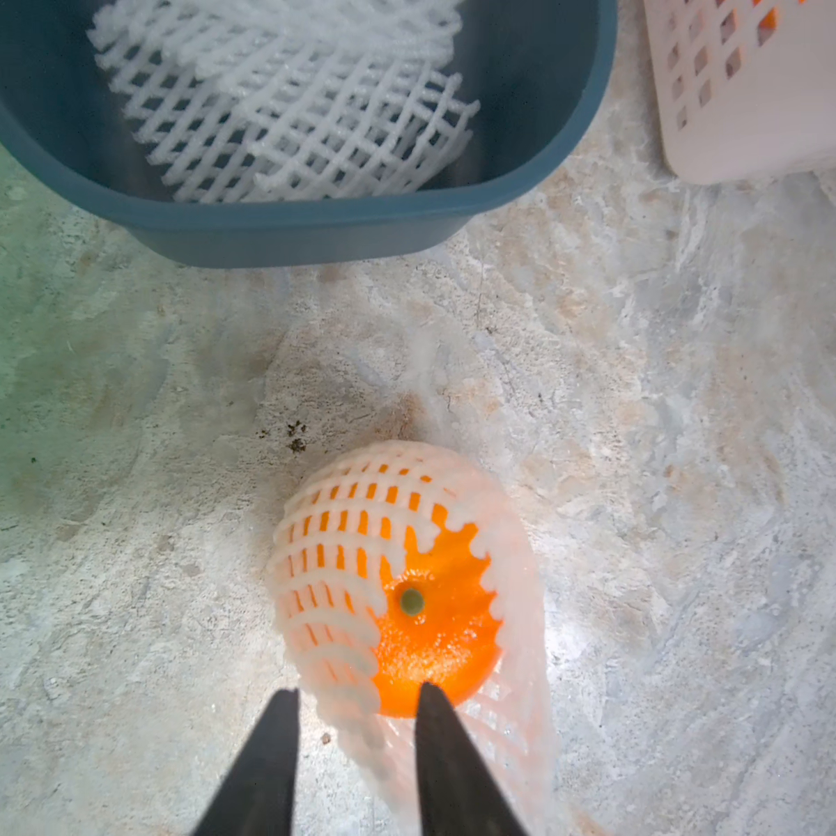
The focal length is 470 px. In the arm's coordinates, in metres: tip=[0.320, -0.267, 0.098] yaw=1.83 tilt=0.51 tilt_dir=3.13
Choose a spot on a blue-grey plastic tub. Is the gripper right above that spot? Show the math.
Blue-grey plastic tub: pixel (533, 62)
Spot straight below the gripper: (348, 652)
Offset right in the image ≈ 0.061 m
Offset up in the image ≈ 0.161 m
Image right, in the arm's axes = (cos(yaw), sin(yaw)) = (cos(1.83), sin(1.83)) = (-0.256, 0.967)
Image up, in the arm's axes = (-sin(yaw), cos(yaw)) = (-0.967, -0.256)
Move = offset right · image right + offset up · image up = 0.061 · (-0.256, 0.967) + 0.161 · (-0.967, -0.256) = (-0.171, 0.018) m
Goal = tip + move = (0.320, -0.267) + (-0.171, 0.018) = (0.149, -0.249) m
Length of the move = √((-0.171)² + 0.018²) = 0.172 m
Lined up (within 0.02 m)? 0.172 ≥ 0.02, so no
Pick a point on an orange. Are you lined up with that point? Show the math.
Orange: pixel (440, 628)
Spot straight below the gripper: (348, 652)
Offset right in the image ≈ 0.024 m
Offset up in the image ≈ 0.004 m
Image right, in the arm's axes = (cos(yaw), sin(yaw)) = (cos(1.83), sin(1.83)) = (-0.256, 0.967)
Image up, in the arm's axes = (-sin(yaw), cos(yaw)) = (-0.967, -0.256)
Move = offset right · image right + offset up · image up = 0.024 · (-0.256, 0.967) + 0.004 · (-0.967, -0.256) = (-0.010, 0.022) m
Goal = tip + move = (0.320, -0.267) + (-0.010, 0.022) = (0.310, -0.245) m
Length of the move = √((-0.010)² + 0.022²) = 0.024 m
Lined up (within 0.02 m)? 0.024 ≥ 0.02, so no
